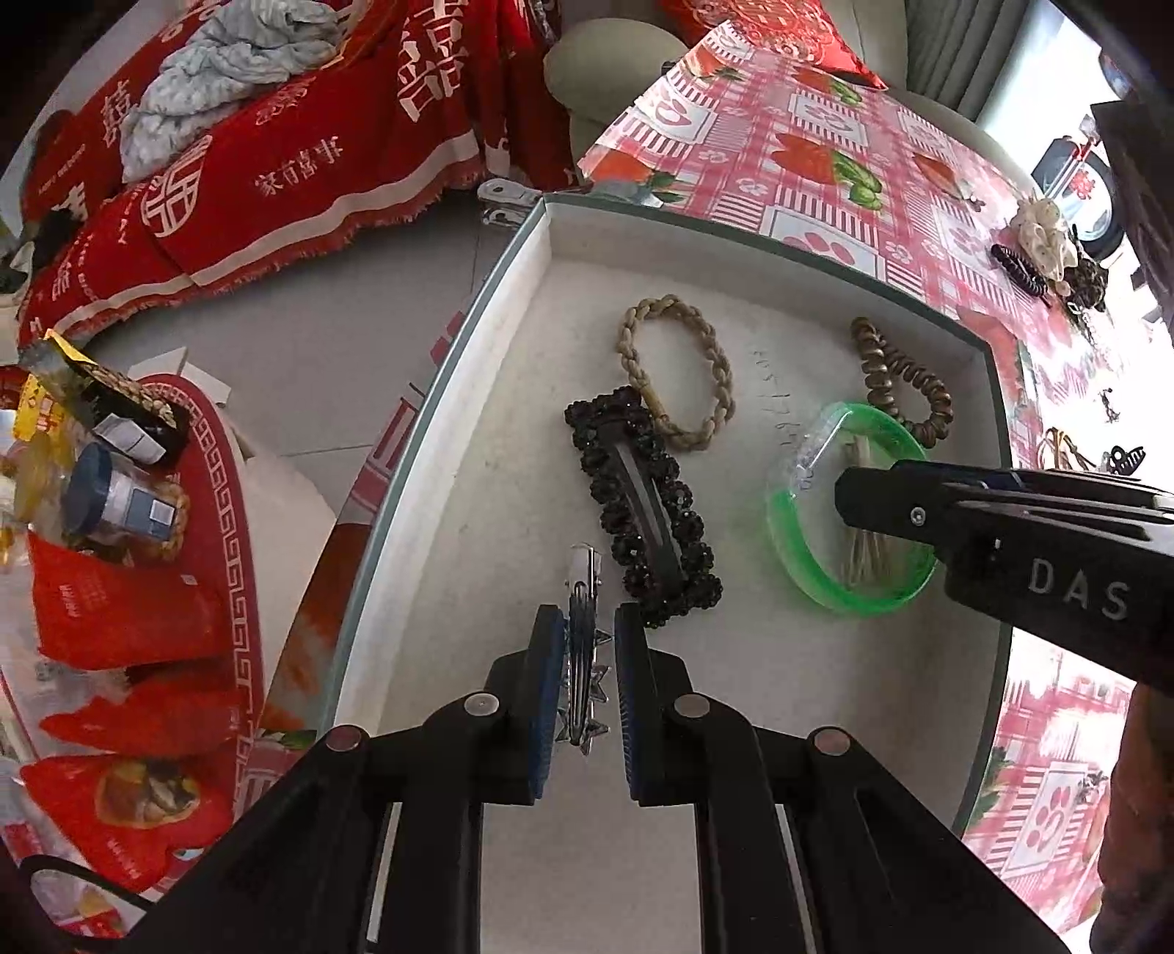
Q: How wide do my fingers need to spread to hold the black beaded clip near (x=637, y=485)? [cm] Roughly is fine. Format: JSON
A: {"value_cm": 3}
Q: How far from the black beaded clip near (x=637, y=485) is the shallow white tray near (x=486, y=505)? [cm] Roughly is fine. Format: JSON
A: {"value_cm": 5}
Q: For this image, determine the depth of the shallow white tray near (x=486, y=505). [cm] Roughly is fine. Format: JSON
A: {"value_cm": 15}
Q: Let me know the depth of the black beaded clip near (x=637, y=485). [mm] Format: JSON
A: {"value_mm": 141}
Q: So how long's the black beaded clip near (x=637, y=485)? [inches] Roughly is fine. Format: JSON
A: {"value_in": 3}
